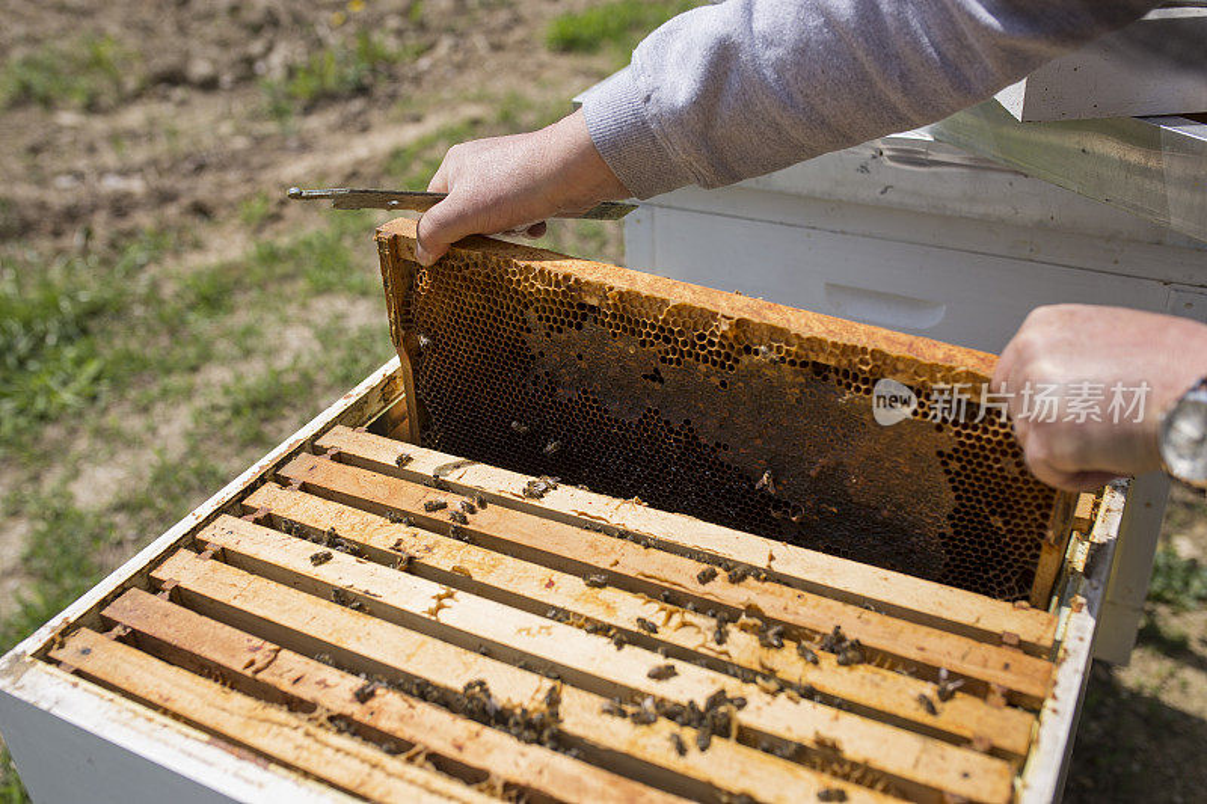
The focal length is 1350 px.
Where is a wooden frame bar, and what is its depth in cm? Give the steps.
Pixel: (667, 617)
Endpoints: (251, 497), (1029, 738)
Span in pixels = sqrt((1029 - 251)**2 + (738 - 497)**2) = 814 px
True span ~ 44.8 cm
Distance from the camera = focal length * true span / span in pixels = 1350 * 44.8 / 814 = 74.3 cm
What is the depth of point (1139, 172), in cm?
79.4
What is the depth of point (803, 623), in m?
0.726
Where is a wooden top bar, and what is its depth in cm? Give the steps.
Pixel: (598, 658)
Endpoints: (199, 537), (1008, 785)
Span in pixels = sqrt((1008 - 199)**2 + (785 - 537)**2) = 846 px
True span ~ 45.2 cm
Distance from the camera = focal length * true span / span in pixels = 1350 * 45.2 / 846 = 72.1 cm
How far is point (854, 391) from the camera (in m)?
0.765
